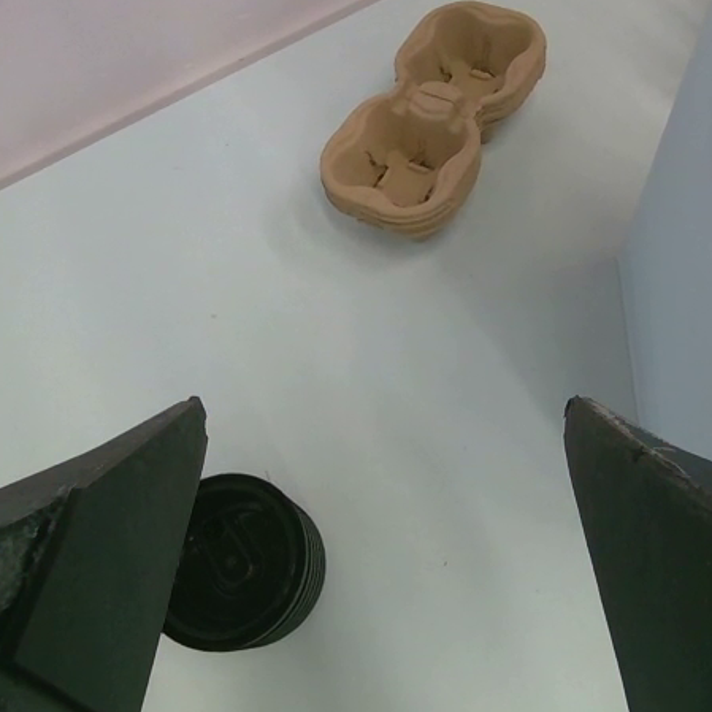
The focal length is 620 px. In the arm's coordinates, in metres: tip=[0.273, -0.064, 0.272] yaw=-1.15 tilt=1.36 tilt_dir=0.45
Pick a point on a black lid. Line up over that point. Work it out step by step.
Black lid: pixel (248, 584)
Going straight down, the gripper lands at: (454, 562)
Offset right in the picture ≈ -0.106 m
Offset up in the picture ≈ -0.016 m
Picture right, in the arm's axes = (cos(yaw), sin(yaw)) = (cos(-1.15), sin(-1.15)) = (0.408, -0.913)
Picture up, in the arm's axes = (-sin(yaw), cos(yaw)) = (0.913, 0.408)
Move = offset right * picture right + offset up * picture up = -0.106 * (0.408, -0.913) + (-0.016) * (0.913, 0.408) = (-0.058, 0.090) m
Goal = tip + move = (0.273, -0.064) + (-0.058, 0.090) = (0.215, 0.026) m
Distance to move = sqrt((-0.058)^2 + 0.090^2) = 0.107 m
Lined up before moving (within 0.02 m)? 0.107 >= 0.02, so no
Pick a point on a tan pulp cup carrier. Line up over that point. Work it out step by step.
Tan pulp cup carrier: pixel (400, 167)
Going straight down, the gripper lands at: (454, 562)
Offset right in the picture ≈ -0.025 m
Offset up in the picture ≈ 0.290 m
Picture right, in the arm's axes = (cos(yaw), sin(yaw)) = (cos(-1.15), sin(-1.15)) = (0.408, -0.913)
Picture up, in the arm's axes = (-sin(yaw), cos(yaw)) = (0.913, 0.408)
Move = offset right * picture right + offset up * picture up = -0.025 * (0.408, -0.913) + 0.290 * (0.913, 0.408) = (0.255, 0.141) m
Goal = tip + move = (0.273, -0.064) + (0.255, 0.141) = (0.528, 0.077) m
Distance to move = sqrt(0.255^2 + 0.141^2) = 0.291 m
Lined up before moving (within 0.02 m)? 0.291 >= 0.02, so no
